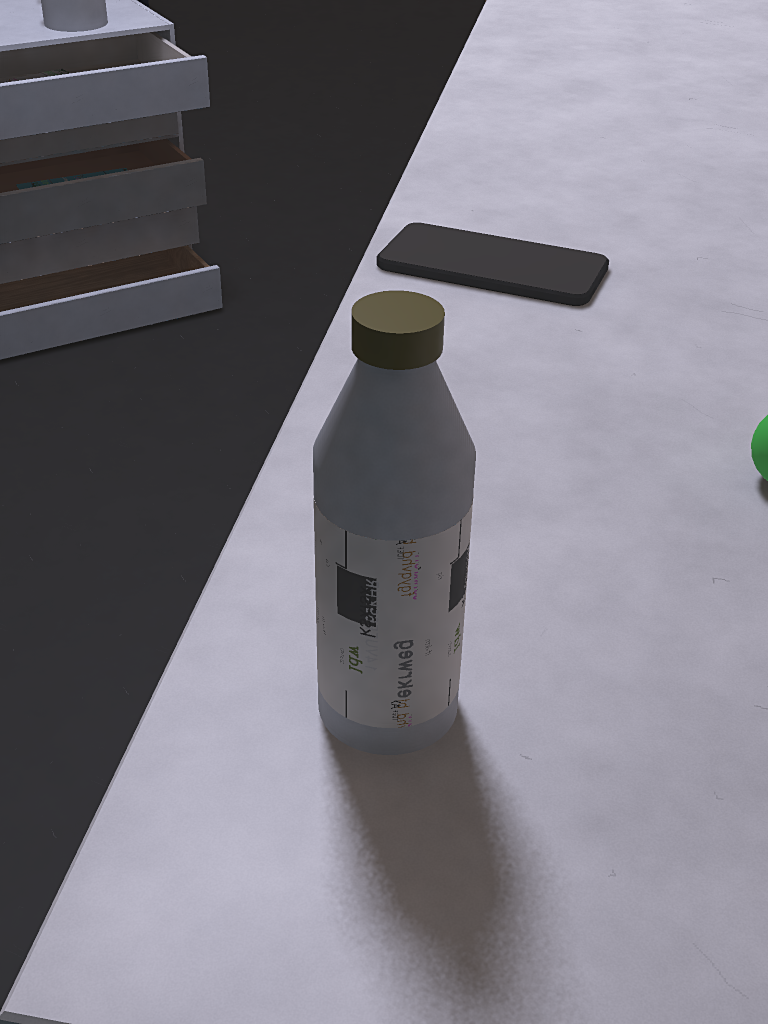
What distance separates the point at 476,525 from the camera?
591 millimetres

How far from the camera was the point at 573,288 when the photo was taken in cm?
78.5

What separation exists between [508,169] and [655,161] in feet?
0.411

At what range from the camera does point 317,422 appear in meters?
0.664

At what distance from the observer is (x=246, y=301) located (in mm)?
2154

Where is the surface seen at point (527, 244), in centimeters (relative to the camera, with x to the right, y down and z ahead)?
(9.9, -18.5, 83.9)

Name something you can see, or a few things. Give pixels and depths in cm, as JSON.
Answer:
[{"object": "phone", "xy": [495, 263], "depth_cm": 81.3}]

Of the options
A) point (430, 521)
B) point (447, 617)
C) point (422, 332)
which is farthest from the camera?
point (447, 617)

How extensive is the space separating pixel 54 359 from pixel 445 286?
131.0cm

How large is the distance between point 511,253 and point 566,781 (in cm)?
46.0

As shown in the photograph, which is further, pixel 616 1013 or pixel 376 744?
pixel 376 744

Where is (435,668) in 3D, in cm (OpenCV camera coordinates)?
(1.9, 5.8, 45.0)

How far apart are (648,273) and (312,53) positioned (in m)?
2.829

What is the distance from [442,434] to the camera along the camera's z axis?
399 mm

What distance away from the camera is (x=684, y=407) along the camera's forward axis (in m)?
0.683

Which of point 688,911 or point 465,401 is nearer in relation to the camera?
point 688,911

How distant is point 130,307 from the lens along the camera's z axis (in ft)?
6.630

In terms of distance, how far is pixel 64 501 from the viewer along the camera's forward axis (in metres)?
1.659
